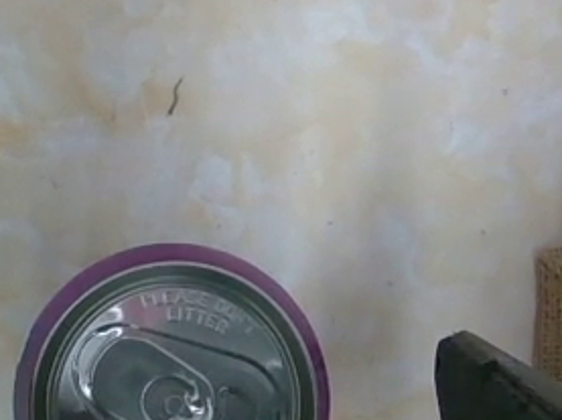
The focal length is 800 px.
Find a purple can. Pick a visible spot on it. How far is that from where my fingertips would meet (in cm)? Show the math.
Where the fingertips would meet: at (208, 355), depth ≈ 14.9 cm
Purple can: at (173, 378), depth ≈ 14.8 cm
Forward = object depth − fingertip depth = 14.8 − 14.9 = -0.1 cm
Right of the fingertips ≈ -0.6 cm
Down from the fingertips ≈ 0.4 cm
Distance = √(forward² + right² + down²) = √((-0.1)² + (-0.6)² + 0.4²) = 0.7 cm
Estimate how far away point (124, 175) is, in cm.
26.8
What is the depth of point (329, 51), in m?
0.278
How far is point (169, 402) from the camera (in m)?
0.148
